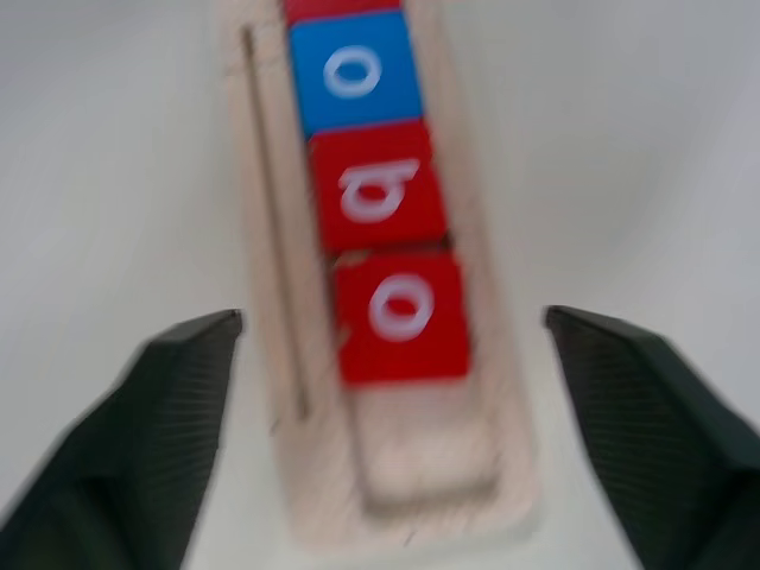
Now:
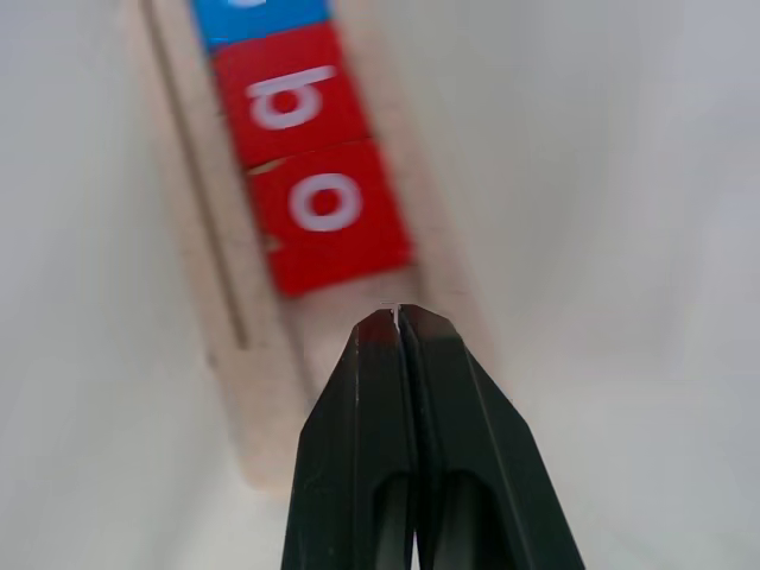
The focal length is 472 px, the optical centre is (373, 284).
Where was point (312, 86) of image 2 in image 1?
[399, 180]
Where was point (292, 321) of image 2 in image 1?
[354, 404]
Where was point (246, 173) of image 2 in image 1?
[327, 259]
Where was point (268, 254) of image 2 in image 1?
[340, 345]
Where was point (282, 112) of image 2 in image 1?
[367, 204]
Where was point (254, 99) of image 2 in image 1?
[344, 189]
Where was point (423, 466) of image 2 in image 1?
on the gripper
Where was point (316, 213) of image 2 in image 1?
[390, 308]
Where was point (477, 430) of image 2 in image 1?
on the gripper
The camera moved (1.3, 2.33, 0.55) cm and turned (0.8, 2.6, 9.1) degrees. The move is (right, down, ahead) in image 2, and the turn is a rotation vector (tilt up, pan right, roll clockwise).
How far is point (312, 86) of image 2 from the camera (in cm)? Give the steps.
Same point in image 1: (399, 180)
Lens distortion: small
With the camera's turn undone = (399, 180) rotated by (-0.8, -2.6, -9.1) degrees = (361, 186)
Disparity in y = 186 - 86 = 100 px
Pixels from centre = 186 - 284 = -98 px
Depth = (focal length * move down - pixels from centre * move ahead) / disparity = (472 * 2.33 - (-98) * 0.55) / 100 = (1099.76 - (-53.9)) / 100 = 1153.66 / 100 = 11.5 cm
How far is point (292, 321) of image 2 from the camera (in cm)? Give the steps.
Same point in image 1: (354, 404)
Lens distortion: small
With the camera's turn undone = (354, 404) rotated by (-0.8, -2.6, -9.1) degrees = (352, 414)
Disparity in y = 414 - 321 = 93 px
Pixels from centre = 414 - 284 = 130 px
Depth = (focal length * move down - pixels from centre * move ahead) / disparity = (472 * 2.33 - 130 * 0.55) / 93 = (1099.76 - 71.5) / 93 = 1028.26 / 93 = 11.1 cm
